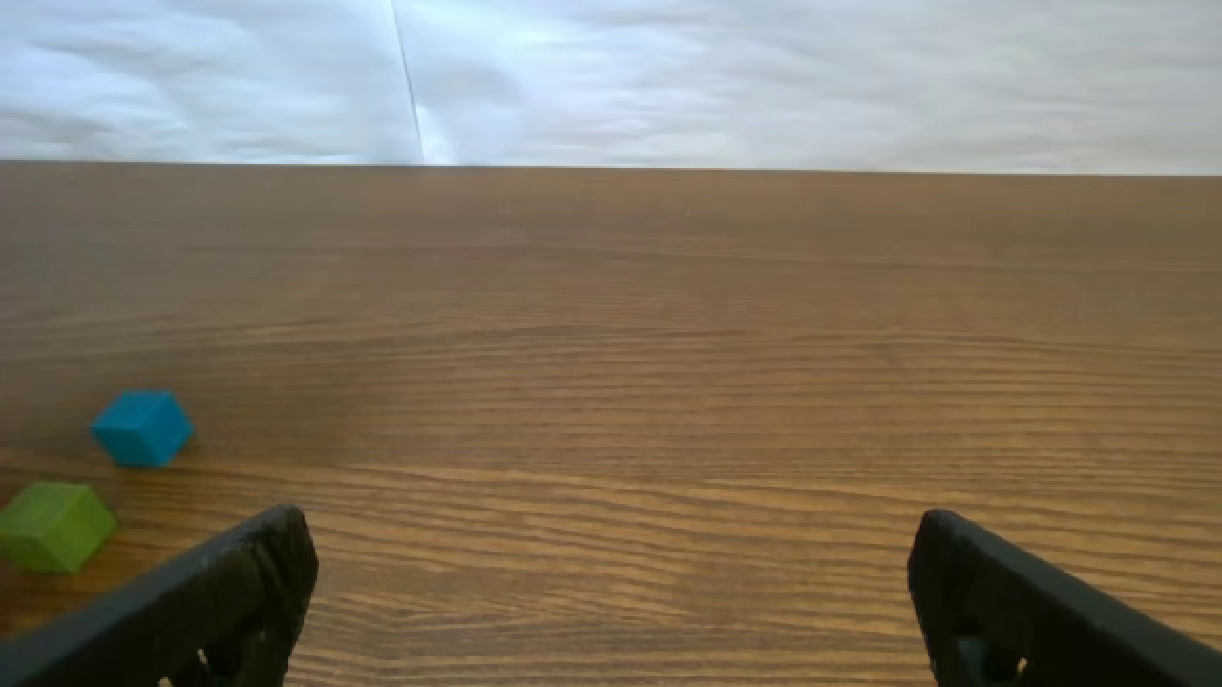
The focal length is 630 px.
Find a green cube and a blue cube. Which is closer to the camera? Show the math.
Green cube: pixel (54, 525), depth ≈ 25.0 cm
Blue cube: pixel (142, 426), depth ≈ 30.0 cm
Comparison: 25.0 < 30.0
Closer to the camera: green cube
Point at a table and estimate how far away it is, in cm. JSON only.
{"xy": [726, 382], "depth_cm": 35.7}
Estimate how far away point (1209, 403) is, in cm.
33.6
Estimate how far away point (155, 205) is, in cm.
55.5
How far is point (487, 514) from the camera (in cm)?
28.7
